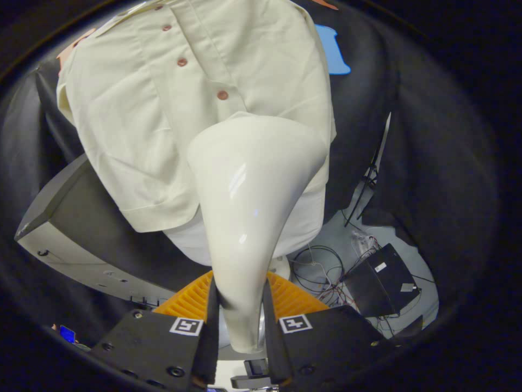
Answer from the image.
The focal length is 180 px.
Tell me: the black box seen at x=382, y=280 or the cream button-up shirt seen at x=145, y=119, which is nearer the camera? cream button-up shirt
Depth ordering question: point x=148, y=202 in front of point x=349, y=259 relative to the camera? Reply YES or NO. YES
Depth reading at point x=305, y=110 (centimetres)? Just the number. 19.4
Do you think point x=346, y=309 or point x=320, y=240 is closer to the camera? point x=346, y=309
distance camera point x=394, y=178
Measure in centimetres. Just the number. 78.9
What's the camera's distance to point x=179, y=136 (centimetres)? Just the number. 19.8
